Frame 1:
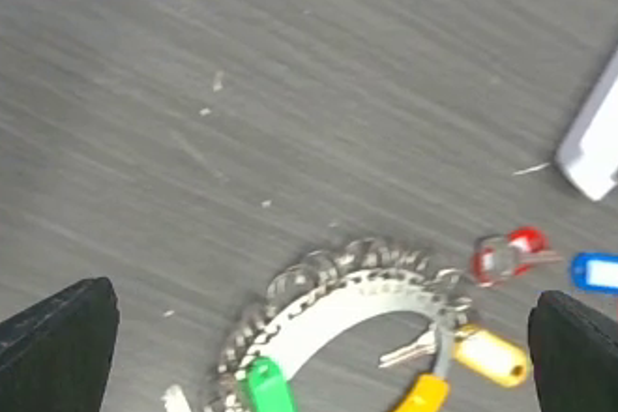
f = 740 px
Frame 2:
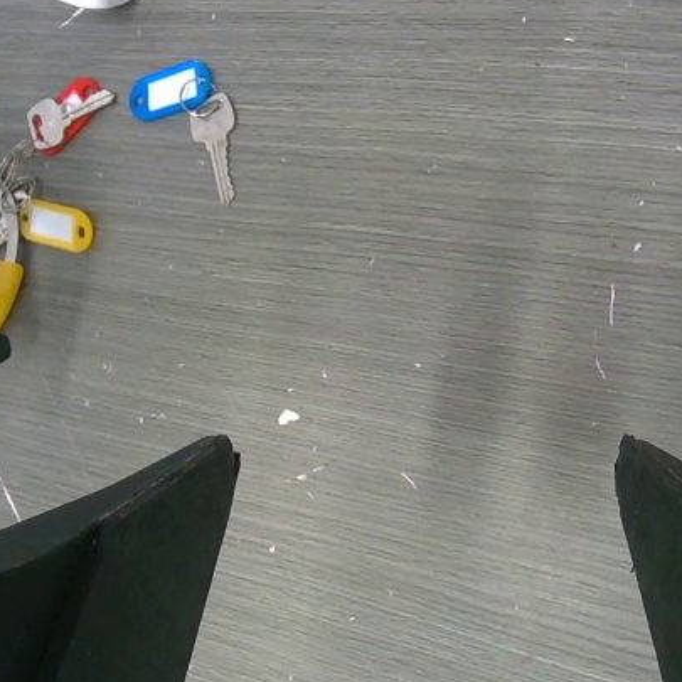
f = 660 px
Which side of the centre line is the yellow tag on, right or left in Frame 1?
right
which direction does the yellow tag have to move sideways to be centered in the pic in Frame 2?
right
